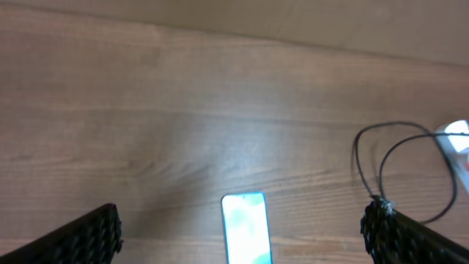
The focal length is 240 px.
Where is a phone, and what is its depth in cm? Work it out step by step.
Position in the image: (243, 205)
Edge pixels: (224, 232), (267, 227)
Size in pixels = √((267 - 224)² + (232 - 227)²) = 43 px
Physical size ≈ 7.4 cm
Depth = focal length × physical size / size in pixels = 240 × 7.4 / 43 = 41.3 cm
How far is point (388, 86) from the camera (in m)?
0.512
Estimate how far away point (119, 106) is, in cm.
40.8
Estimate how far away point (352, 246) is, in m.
0.439
